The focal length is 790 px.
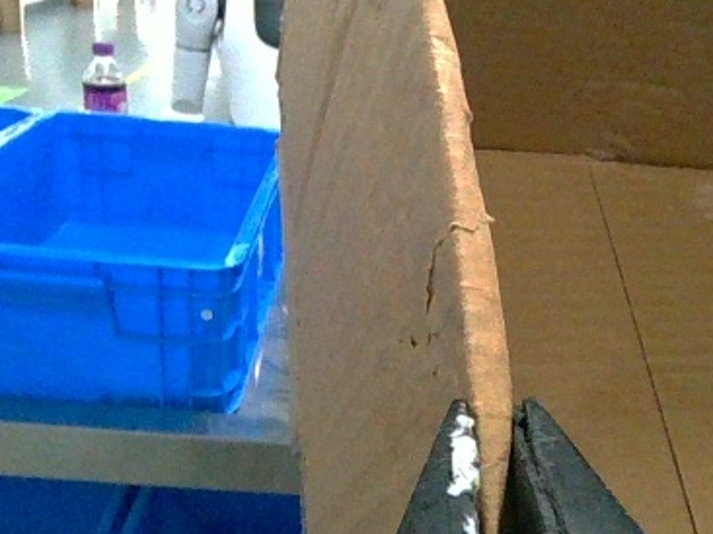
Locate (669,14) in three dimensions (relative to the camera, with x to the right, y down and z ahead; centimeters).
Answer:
(12.5, -10.1, 30.3)

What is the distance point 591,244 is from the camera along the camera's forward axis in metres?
0.359

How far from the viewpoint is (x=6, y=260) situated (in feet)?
2.170

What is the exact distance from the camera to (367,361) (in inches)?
5.82

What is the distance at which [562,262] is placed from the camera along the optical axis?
0.351m

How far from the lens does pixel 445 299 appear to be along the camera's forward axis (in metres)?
0.101

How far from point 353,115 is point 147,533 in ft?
3.446

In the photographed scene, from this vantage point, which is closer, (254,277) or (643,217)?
(643,217)

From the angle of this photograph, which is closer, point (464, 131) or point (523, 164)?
point (464, 131)

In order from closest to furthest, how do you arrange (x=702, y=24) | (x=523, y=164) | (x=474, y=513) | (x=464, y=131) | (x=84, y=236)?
1. (x=474, y=513)
2. (x=464, y=131)
3. (x=702, y=24)
4. (x=523, y=164)
5. (x=84, y=236)

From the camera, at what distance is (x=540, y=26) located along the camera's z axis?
1.008ft

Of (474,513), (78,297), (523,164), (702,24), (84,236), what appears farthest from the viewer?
(84,236)

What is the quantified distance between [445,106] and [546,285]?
0.819 feet

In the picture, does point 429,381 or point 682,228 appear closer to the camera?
point 429,381

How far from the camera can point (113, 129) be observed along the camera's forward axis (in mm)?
1047

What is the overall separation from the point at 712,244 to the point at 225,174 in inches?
31.22

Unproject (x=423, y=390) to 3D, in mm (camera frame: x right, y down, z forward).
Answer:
(9, 17, 109)

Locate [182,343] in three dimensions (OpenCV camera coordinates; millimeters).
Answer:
(-150, 67, 704)

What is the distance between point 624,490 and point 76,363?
53.4 cm

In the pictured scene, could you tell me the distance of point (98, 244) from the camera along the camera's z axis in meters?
1.057

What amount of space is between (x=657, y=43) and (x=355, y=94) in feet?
0.672

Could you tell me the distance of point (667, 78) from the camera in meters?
0.338

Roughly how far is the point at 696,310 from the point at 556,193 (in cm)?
8.5
